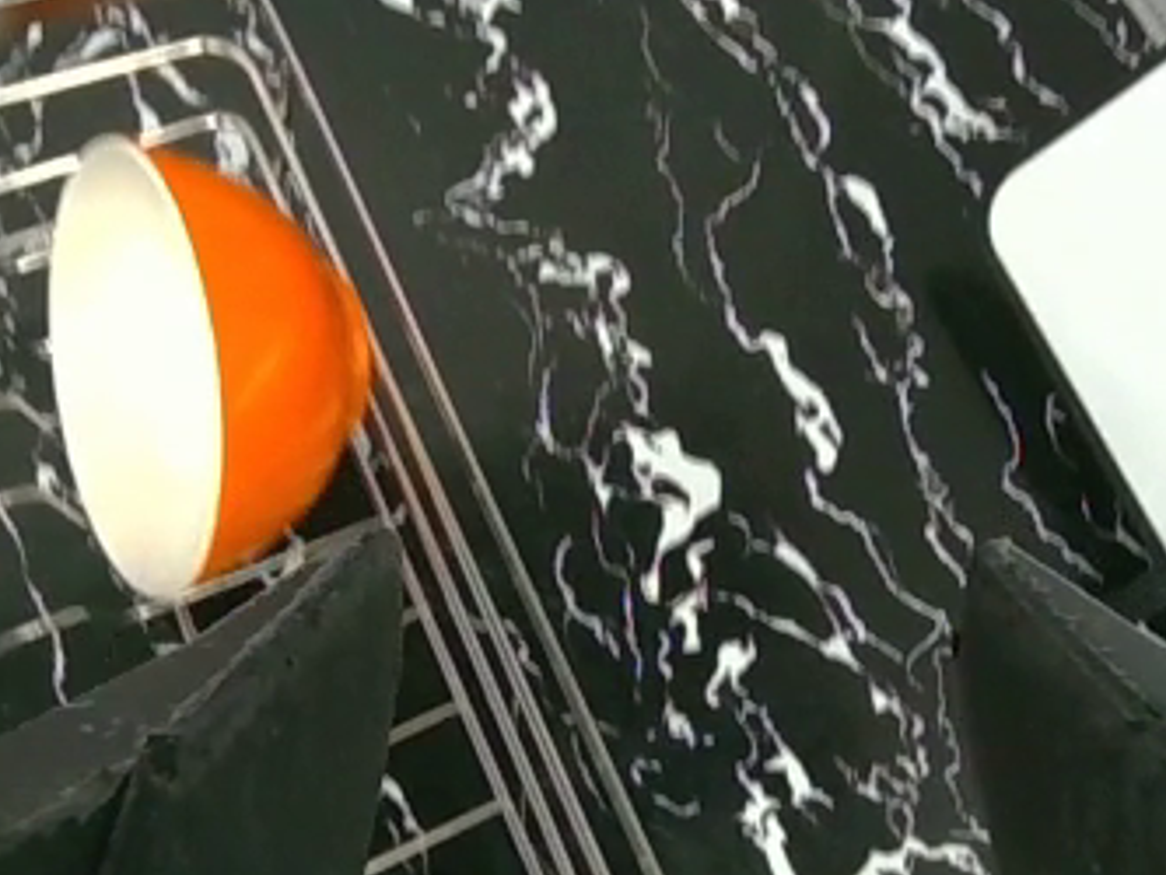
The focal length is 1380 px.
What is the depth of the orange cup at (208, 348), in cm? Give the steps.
Real size ~ 10.0 cm
Endpoints: (169, 153), (250, 558)
Size in pixels = sqrt((250 - 169)**2 + (558 - 153)**2) = 413 px
Distance = focal length * real size / size in pixels = 1380 * 10.0 / 413 = 33.4 cm
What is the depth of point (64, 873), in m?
0.067
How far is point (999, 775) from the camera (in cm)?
12.9
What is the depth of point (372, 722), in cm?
13.4
